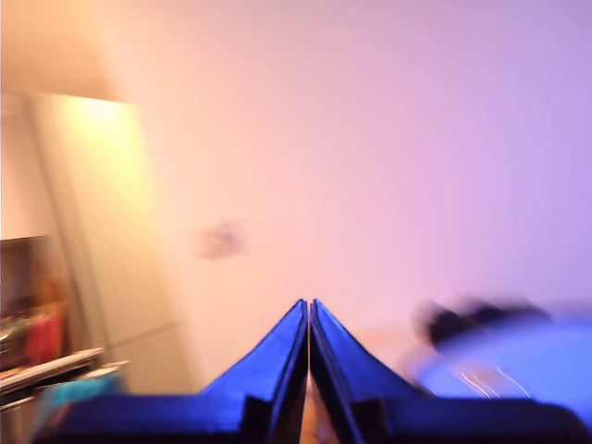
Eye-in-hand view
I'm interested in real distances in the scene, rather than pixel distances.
The segment joining the spot at x=272, y=51 and the spot at x=137, y=360 has a length of 165.4 cm.
Measured from the camera, the farther of the spot at x=528, y=29 and the spot at x=223, y=351 is the spot at x=223, y=351.
From the lens, the spot at x=110, y=209 is about 203.2 cm away.
The real-world distance between the spot at x=223, y=351 and the spot at x=110, y=209 is approximately 118.0 cm.
The extra depth of the spot at x=137, y=360 over the spot at x=272, y=51 is 109.8 cm.
Comparing the spot at x=216, y=52 and the spot at x=380, y=370, the more distant object is the spot at x=216, y=52.
